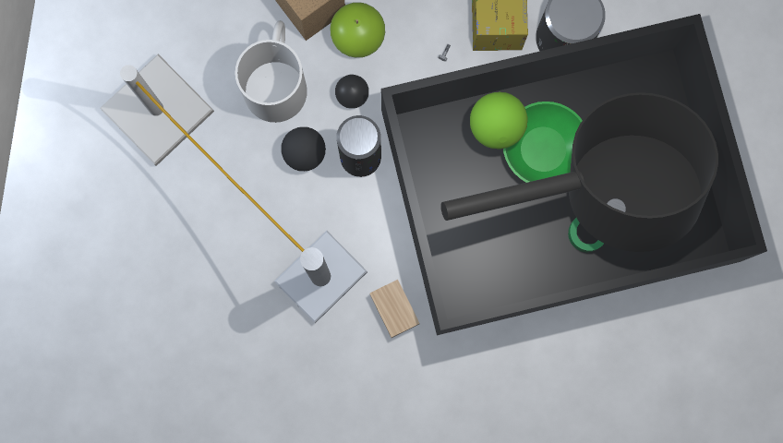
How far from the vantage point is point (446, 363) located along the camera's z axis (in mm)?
1649

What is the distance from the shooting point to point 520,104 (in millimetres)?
1601

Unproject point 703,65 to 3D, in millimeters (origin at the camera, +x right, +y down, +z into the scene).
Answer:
(380, -191, 1591)

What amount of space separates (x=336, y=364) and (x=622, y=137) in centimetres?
46.1

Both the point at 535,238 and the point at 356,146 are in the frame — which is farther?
the point at 535,238

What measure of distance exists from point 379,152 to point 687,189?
0.382m

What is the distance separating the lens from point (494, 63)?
5.183 feet

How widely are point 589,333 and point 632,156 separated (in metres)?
0.230

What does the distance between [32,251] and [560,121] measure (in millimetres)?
695

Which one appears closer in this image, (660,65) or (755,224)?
(755,224)

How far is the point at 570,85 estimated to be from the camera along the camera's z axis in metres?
1.696

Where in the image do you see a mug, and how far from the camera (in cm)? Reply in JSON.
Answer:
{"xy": [271, 78], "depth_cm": 169.5}

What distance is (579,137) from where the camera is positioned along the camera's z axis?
5.144 ft

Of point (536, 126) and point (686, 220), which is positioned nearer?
point (686, 220)

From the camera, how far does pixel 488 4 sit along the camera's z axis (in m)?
1.636

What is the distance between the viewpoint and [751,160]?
168.7cm

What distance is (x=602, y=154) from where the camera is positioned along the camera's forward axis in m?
1.639

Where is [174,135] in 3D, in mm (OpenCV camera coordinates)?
(-279, -111, 1673)
